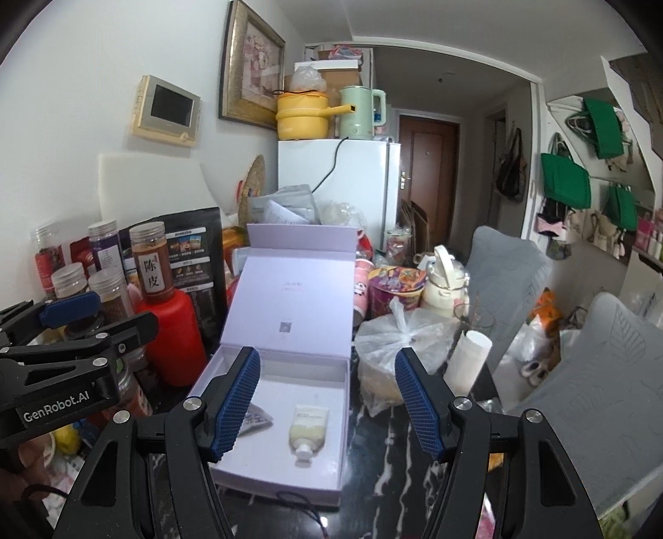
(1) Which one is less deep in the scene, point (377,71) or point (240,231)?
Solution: point (240,231)
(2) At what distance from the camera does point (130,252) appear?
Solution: roughly 14.9 inches
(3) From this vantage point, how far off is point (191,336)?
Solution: roughly 14.6 inches
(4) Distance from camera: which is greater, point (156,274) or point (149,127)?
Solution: point (149,127)
